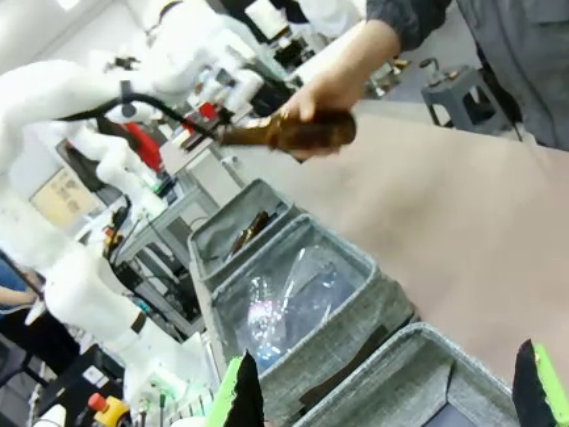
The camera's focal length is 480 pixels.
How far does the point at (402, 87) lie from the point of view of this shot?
3487 mm
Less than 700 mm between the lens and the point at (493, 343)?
yep
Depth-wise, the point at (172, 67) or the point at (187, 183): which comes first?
the point at (172, 67)
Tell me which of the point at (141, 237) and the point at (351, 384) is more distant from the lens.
the point at (141, 237)
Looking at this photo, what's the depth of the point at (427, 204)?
710 mm
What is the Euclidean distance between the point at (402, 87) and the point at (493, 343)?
3306 mm
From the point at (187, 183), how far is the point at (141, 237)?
443 mm
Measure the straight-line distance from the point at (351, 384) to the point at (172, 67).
636 mm
